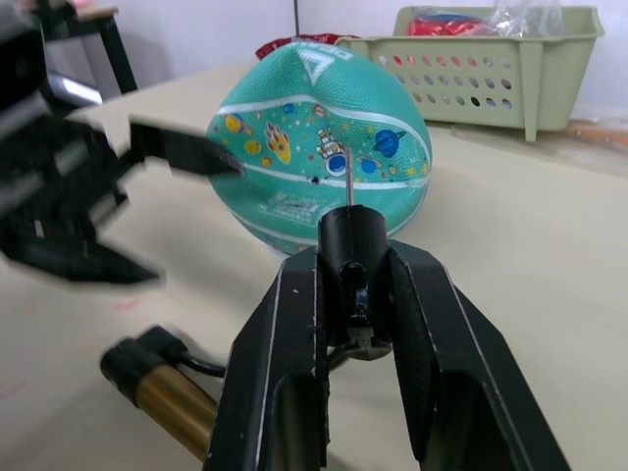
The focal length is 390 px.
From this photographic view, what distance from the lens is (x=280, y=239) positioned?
27.7 centimetres

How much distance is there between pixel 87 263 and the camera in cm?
16.5

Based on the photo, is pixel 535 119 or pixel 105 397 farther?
pixel 535 119

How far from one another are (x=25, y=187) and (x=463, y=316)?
20.0 cm

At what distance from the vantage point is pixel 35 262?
0.171m

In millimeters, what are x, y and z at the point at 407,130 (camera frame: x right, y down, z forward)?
(59, -65, 248)

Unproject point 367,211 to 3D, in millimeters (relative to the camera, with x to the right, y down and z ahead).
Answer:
(12, -5, 92)

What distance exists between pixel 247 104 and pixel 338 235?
0.753ft

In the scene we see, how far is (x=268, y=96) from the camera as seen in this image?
0.941 feet

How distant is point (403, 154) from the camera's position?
0.814 feet

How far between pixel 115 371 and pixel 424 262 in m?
0.223

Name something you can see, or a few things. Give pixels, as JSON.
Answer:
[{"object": "needle", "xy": [348, 182]}]

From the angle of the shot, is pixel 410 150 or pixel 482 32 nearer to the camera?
pixel 410 150

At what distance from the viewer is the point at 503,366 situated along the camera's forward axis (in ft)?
0.202

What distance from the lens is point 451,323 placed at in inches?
2.58

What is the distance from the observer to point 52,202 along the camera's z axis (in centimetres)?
18.5

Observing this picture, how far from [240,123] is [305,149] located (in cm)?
5.3

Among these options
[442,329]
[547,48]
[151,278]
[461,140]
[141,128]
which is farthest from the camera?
[461,140]
